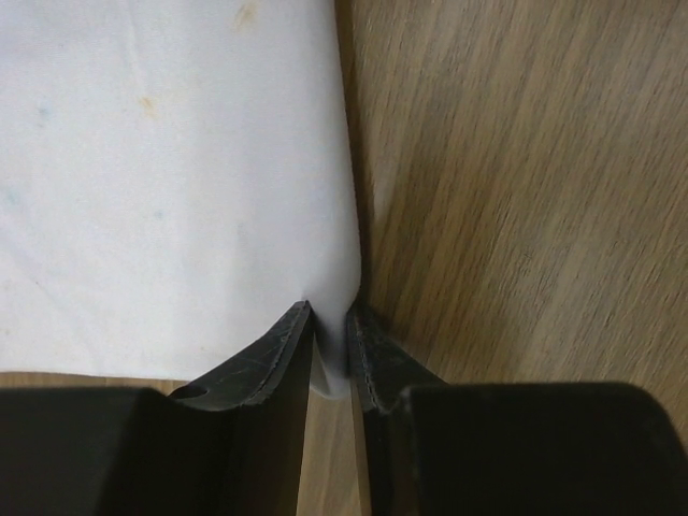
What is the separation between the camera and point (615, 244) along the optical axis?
0.120m

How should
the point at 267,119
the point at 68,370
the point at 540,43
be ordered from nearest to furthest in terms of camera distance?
1. the point at 540,43
2. the point at 267,119
3. the point at 68,370

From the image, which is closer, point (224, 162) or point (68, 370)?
point (224, 162)

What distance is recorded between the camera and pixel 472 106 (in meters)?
0.123

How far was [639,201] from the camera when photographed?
0.380 ft

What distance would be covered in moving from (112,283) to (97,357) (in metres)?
0.040

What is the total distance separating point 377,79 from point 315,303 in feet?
0.247

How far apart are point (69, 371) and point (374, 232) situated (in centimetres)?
16.6

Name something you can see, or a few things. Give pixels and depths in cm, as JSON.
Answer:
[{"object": "white cloth", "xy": [172, 183], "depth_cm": 14.9}]

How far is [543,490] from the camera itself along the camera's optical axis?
0.029 m

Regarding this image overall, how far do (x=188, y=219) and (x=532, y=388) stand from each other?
0.141m

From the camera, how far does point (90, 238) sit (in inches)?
6.73

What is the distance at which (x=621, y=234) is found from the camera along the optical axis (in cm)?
11.9

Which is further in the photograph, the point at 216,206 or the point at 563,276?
the point at 216,206

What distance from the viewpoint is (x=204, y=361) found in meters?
0.170

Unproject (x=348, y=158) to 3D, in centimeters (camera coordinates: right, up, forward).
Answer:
(0.1, 3.4, 13.5)

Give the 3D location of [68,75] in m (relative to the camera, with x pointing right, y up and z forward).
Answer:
(-0.101, 0.068, 0.151)

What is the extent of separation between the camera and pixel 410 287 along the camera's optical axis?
14.3 centimetres
